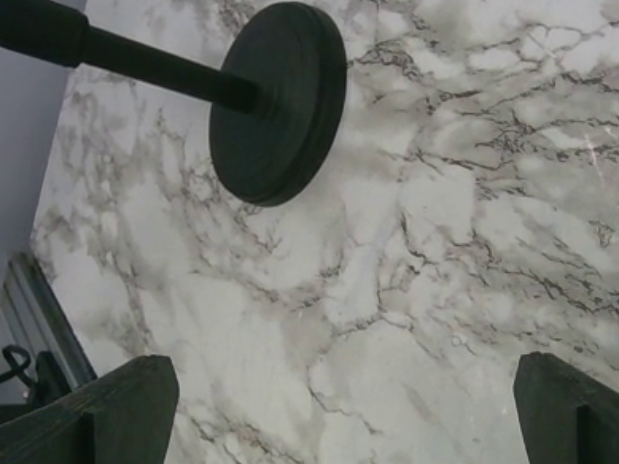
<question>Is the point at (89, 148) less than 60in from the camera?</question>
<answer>Yes</answer>
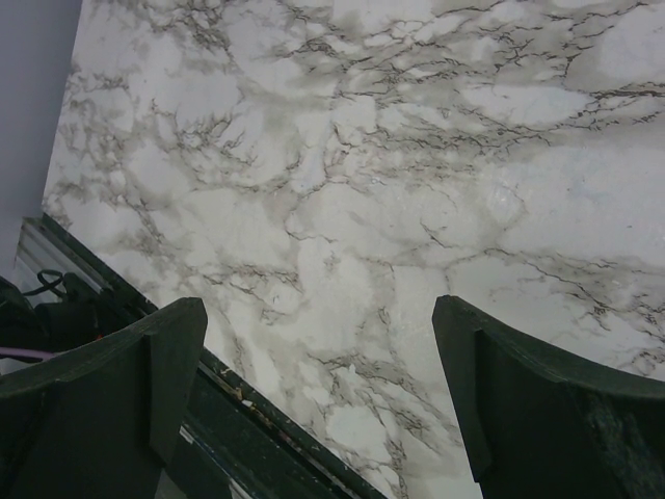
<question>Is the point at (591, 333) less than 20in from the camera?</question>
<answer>Yes</answer>
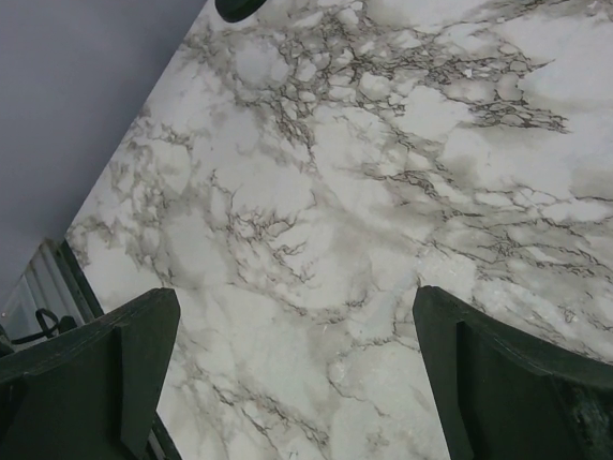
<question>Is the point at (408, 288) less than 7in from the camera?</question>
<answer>No</answer>
